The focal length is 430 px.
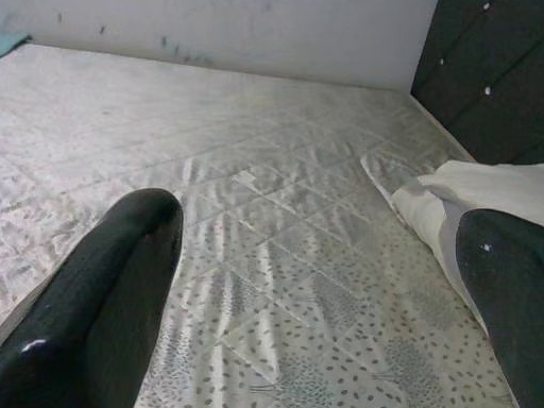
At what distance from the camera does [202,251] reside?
2.100 ft

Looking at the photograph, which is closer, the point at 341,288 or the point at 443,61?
the point at 341,288

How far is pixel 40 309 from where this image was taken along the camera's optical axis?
0.06 m

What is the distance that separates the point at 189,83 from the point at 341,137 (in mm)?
462

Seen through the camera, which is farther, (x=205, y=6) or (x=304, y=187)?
(x=205, y=6)

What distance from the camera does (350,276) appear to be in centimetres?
64.2

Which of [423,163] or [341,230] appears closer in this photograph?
[341,230]

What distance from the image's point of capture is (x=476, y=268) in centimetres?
9.1

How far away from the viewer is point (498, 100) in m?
0.98

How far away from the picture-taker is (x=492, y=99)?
1.01m

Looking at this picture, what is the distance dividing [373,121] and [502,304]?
1143 millimetres

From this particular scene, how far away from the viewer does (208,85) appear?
1224 mm

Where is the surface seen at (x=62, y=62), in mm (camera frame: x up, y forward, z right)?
(388, 1197, -572)

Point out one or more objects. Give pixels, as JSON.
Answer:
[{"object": "pillow", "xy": [503, 187]}]

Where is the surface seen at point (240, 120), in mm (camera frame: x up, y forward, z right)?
(203, 1052, -75)

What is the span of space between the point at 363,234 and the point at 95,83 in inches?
31.38

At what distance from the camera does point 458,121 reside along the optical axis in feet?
3.75

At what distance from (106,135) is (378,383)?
696 mm
